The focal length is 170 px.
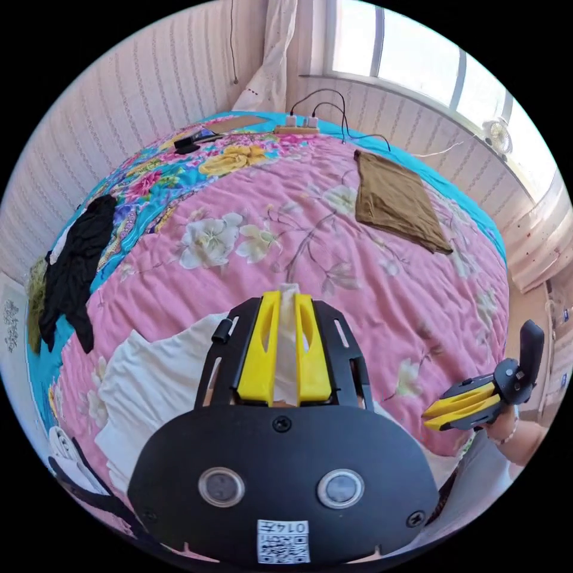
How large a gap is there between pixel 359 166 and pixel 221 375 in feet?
1.564

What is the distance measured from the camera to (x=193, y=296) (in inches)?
7.63

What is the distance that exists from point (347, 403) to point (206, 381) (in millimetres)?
60

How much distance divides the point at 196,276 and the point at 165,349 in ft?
0.333

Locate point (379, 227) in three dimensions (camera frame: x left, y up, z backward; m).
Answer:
(-0.161, 0.113, -0.256)

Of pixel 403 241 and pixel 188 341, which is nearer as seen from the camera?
pixel 188 341

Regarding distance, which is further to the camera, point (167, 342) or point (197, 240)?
point (197, 240)

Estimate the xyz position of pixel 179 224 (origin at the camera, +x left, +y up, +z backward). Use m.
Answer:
(0.189, 0.119, -0.243)

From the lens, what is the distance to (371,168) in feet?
1.060

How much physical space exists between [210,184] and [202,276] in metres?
0.242

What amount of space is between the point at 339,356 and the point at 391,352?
140 millimetres

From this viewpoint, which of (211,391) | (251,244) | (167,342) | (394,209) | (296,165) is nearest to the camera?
(211,391)

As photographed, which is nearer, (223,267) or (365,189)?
(223,267)

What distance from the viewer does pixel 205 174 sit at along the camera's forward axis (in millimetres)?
331

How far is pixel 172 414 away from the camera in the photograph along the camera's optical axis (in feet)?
0.470

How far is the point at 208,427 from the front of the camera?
42 mm

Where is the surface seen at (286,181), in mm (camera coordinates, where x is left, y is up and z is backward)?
(3, 225, -297)

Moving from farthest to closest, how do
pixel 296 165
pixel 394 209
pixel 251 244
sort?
pixel 296 165
pixel 394 209
pixel 251 244

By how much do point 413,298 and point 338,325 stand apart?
182 mm

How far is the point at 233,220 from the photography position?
0.238m

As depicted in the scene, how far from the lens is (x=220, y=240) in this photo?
0.731 ft

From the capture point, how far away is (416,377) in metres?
0.152

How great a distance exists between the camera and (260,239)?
226 millimetres
